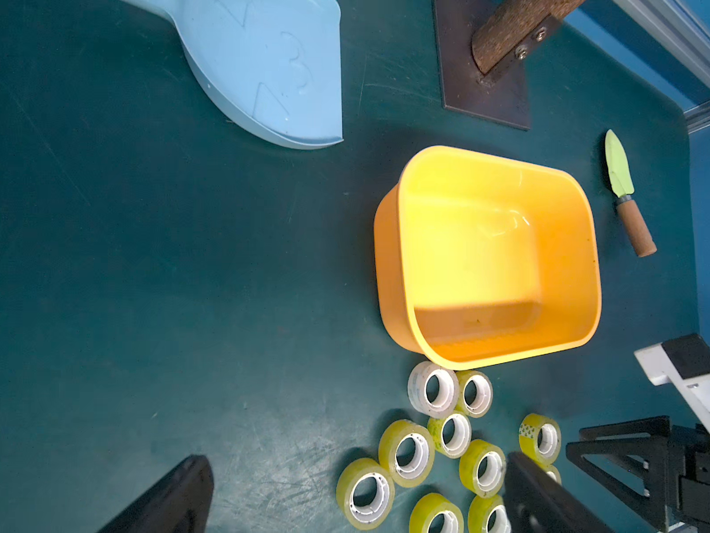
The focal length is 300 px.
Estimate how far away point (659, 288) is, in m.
0.497
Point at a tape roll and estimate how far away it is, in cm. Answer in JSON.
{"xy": [486, 483], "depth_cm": 29.0}
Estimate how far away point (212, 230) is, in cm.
21.6
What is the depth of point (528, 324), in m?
0.340
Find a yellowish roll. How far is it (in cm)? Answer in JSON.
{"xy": [432, 506], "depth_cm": 26.3}
